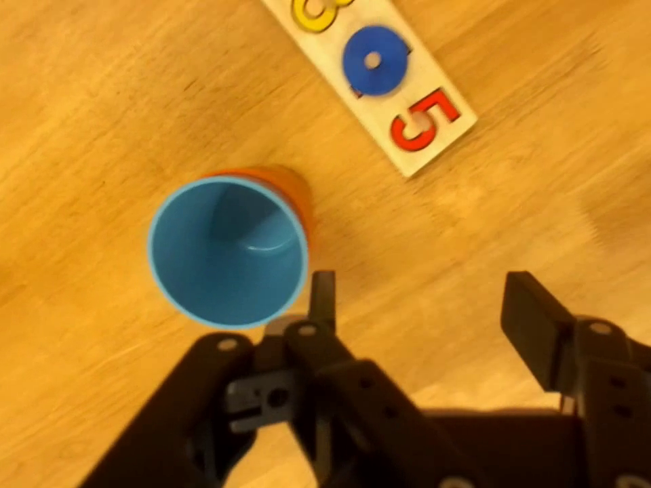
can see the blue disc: YES.
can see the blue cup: YES.
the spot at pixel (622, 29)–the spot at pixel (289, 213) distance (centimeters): 22
